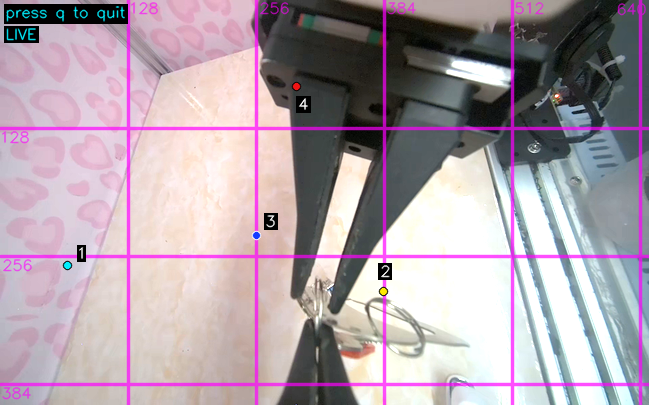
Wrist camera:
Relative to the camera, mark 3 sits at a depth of 0.374 metres.
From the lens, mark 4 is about 0.076 metres away.
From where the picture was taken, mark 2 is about 0.292 metres away.
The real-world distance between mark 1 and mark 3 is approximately 0.401 metres.
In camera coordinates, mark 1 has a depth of 0.445 metres.
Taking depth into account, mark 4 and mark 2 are 0.275 metres apart.
